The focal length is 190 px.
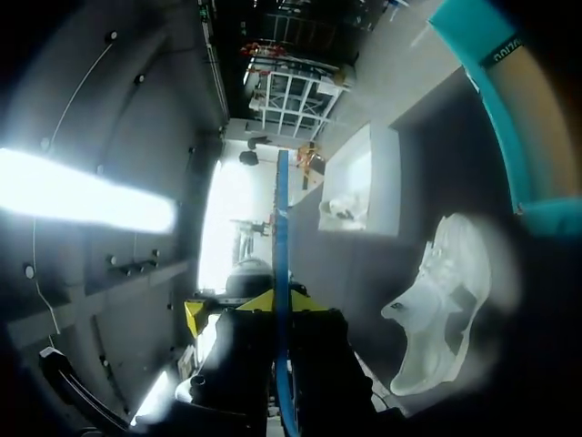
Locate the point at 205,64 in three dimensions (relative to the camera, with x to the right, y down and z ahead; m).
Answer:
(-1.560, -3.063, 2.579)

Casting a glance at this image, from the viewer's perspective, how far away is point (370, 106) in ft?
6.722

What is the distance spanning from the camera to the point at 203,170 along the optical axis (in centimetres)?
460.1

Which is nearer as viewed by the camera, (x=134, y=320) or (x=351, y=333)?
(x=351, y=333)

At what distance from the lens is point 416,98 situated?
115.6 centimetres

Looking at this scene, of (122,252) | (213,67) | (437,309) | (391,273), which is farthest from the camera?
(213,67)

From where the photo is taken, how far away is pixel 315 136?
5016 millimetres

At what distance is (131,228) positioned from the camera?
7.687ft

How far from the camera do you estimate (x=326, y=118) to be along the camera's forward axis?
12.392 ft

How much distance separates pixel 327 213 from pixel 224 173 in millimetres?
4572

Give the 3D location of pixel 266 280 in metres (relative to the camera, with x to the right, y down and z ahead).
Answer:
(-0.025, 0.084, 0.260)

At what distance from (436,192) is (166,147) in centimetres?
393.2

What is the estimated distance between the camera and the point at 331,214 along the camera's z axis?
654 millimetres

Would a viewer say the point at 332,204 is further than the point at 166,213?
No

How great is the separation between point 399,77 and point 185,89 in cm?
351.9

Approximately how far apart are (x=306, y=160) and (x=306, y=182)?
617mm

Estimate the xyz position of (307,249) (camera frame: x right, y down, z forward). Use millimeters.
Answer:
(154, 195, 1280)

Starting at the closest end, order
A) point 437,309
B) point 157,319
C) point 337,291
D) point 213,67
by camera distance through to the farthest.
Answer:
point 437,309 < point 337,291 < point 213,67 < point 157,319

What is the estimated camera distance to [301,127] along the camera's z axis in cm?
506.1

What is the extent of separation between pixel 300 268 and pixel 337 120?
124.96 inches

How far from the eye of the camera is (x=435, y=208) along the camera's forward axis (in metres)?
0.294

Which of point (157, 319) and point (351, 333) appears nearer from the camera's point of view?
point (351, 333)

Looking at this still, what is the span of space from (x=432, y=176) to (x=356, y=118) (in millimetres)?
2746
